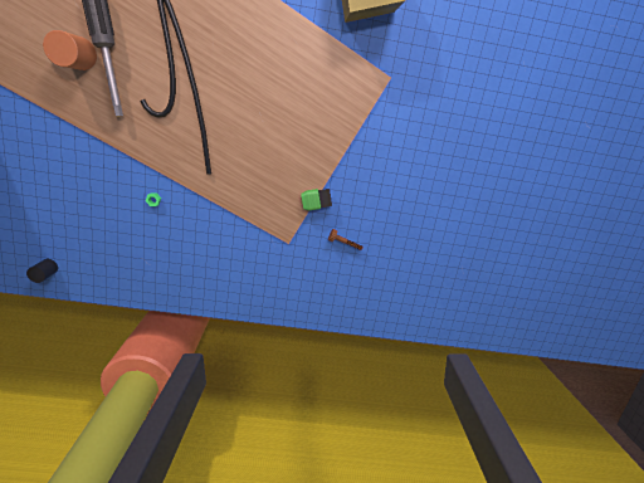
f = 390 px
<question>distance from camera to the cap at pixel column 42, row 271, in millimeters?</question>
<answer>Around 414 mm.</answer>
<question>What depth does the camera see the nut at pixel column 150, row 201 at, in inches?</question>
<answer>It's 16.3 in away.</answer>
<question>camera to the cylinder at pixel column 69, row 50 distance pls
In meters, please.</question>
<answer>Around 0.337 m.</answer>
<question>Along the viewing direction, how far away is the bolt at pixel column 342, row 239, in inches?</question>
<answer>17.0 in from the camera.</answer>
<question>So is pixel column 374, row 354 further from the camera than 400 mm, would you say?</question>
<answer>Yes.</answer>
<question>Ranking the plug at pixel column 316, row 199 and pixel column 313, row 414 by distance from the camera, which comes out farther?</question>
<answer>Pixel column 313, row 414 is further away.</answer>
